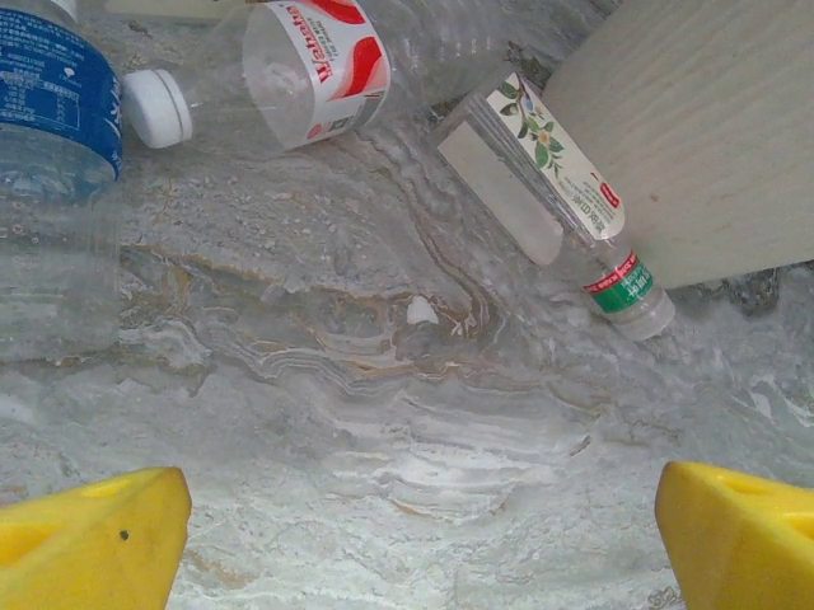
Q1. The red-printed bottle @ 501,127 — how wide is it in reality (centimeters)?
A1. ~6.8 cm

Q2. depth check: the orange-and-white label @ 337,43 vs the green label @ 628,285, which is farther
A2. the green label

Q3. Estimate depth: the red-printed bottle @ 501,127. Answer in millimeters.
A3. ~290 mm

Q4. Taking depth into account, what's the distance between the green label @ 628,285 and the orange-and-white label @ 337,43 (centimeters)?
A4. ~23.0 cm

